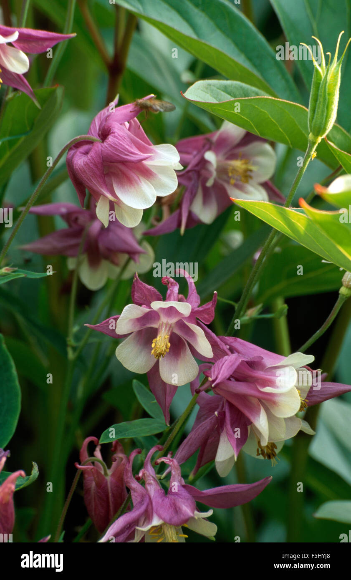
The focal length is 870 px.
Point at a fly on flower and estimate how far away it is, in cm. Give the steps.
Position in the image: (154, 105)
Edges: (134, 103), (175, 107)
Apparent size = √((175 − 134)² + (107 − 103)²) = 41 px
Actual size ≈ 1.5 cm
Depth = focal length × actual size ÷ apparent size = 870 × 1.5 ÷ 41 = 31.8 cm
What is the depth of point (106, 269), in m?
0.40
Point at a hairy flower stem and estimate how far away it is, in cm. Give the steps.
Position in the image: (268, 243)
Edges: (228, 334), (314, 142)
Apparent size = √((314 − 228)² + (334 − 142)²) = 210 px
Actual size ≈ 7.2 cm
Depth = focal length × actual size ÷ apparent size = 870 × 7.2 ÷ 210 = 29.8 cm
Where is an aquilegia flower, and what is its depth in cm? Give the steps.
Position in the image: (172, 504)
Edges: (99, 540), (269, 481)
Apparent size = √((269 − 99)² + (540 − 481)²) = 180 px
Actual size ≈ 5.9 cm
Depth = focal length × actual size ÷ apparent size = 870 × 5.9 ÷ 180 = 28.5 cm
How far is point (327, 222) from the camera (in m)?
0.25
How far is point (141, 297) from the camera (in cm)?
29.6
